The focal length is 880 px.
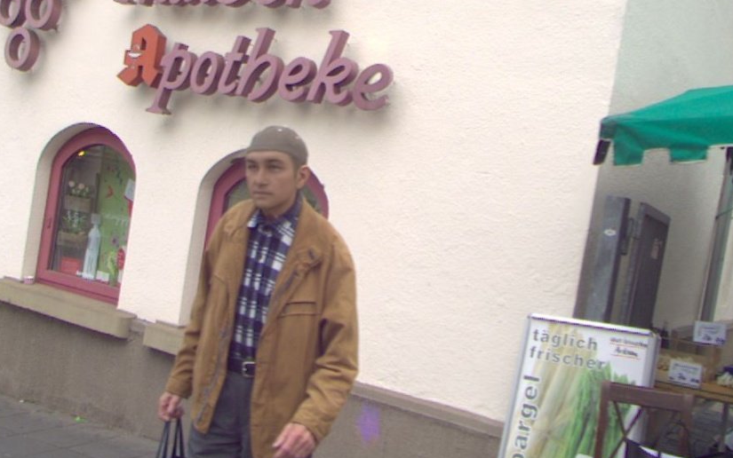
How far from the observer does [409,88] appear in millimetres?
4949

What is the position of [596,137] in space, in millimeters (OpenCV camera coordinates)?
(1137, -436, 4404)

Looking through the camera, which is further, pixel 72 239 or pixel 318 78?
pixel 72 239

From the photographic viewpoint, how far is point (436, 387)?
15.6 feet

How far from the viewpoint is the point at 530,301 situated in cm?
450

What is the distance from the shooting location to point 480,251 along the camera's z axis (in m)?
4.66

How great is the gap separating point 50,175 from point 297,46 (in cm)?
239

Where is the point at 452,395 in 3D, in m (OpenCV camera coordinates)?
(0.46, 0.86, 4.69)

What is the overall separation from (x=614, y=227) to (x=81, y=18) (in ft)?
13.5

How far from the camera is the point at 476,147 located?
4.71m

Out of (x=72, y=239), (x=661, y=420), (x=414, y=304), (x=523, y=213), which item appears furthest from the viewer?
(x=72, y=239)

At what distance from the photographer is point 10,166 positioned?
21.7ft

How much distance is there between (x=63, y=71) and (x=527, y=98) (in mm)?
3584

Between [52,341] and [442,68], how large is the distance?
3.38 meters

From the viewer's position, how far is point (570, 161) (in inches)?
175

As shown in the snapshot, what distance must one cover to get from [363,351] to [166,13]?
13.0ft

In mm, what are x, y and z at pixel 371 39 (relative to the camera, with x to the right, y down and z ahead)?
(31, -1046, 5085)

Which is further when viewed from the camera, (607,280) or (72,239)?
(72,239)

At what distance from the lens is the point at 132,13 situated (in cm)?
605

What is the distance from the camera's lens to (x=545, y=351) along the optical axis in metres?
4.31

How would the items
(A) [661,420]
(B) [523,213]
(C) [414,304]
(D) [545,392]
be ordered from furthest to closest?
(C) [414,304], (B) [523,213], (D) [545,392], (A) [661,420]

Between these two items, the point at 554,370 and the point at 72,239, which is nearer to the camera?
the point at 554,370

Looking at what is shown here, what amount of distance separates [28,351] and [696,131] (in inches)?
193
